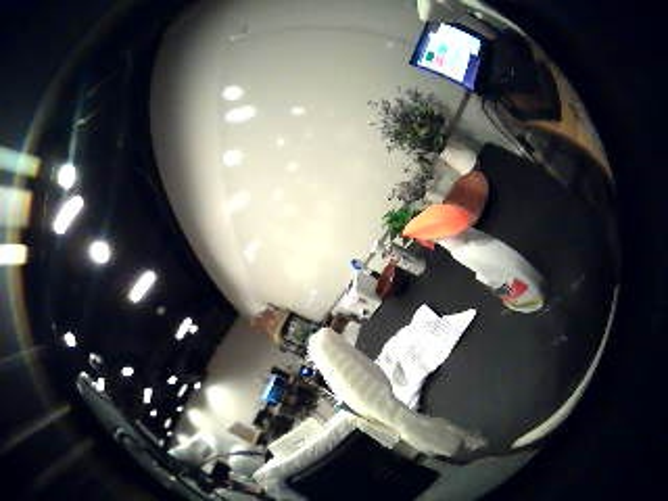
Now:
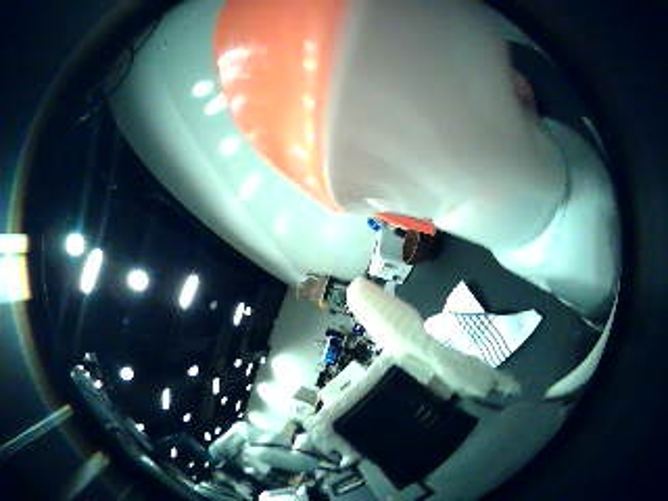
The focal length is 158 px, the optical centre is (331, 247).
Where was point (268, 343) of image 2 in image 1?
[206, 368]
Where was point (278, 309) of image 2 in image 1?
[224, 336]
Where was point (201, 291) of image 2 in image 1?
[153, 291]
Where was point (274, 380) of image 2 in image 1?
[207, 409]
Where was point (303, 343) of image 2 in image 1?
[245, 376]
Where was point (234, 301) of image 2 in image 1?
[182, 314]
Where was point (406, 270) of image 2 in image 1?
[375, 305]
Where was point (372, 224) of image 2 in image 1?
[355, 264]
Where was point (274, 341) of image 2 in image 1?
[213, 367]
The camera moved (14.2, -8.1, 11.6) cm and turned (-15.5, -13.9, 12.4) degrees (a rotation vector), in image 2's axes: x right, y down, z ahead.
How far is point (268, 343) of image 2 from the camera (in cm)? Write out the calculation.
Match in image 1: (206, 368)
Lens distortion: too large to triangulate
Depth by eye ≈ 544.8 cm
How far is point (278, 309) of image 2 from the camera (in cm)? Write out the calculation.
Match in image 1: (224, 336)
Lens distortion: too large to triangulate
Depth by eye ≈ 610.1 cm
